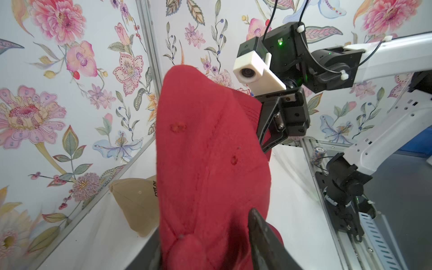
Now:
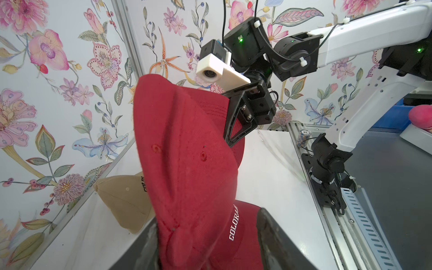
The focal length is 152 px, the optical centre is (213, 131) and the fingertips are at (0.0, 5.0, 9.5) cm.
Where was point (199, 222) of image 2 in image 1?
[216, 234]
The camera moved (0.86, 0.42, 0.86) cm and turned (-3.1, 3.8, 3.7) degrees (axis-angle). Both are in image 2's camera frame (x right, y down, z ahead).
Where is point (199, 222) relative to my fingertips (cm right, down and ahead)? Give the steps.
Match in image 1: (216, 234)
Lens distortion: small
Without the rotation = (216, 234) rotated by (3.1, -3.8, -3.7) degrees = (212, 222)
Disparity in x = 212 - 199 = 13 px
Pixels from centre = 212 - 213 = -1 px
Depth = (focal length * move right - pixels from centre * move ahead) / disparity = (152 * 0.86 - (-1) * 0.86) / 13 = (130.72 - (-0.86)) / 13 = 131.58 / 13 = 10.1 cm
Right of the camera ≈ -1.0 cm
Down from the camera ≈ 5.6 cm
Offset = (right, down, depth) - fingertips = (-1.0, 5.6, 10.1) - (0.0, 5.0, 9.5) = (-1.0, 0.6, 0.6) cm
Would the fingertips close on that exact spot? yes
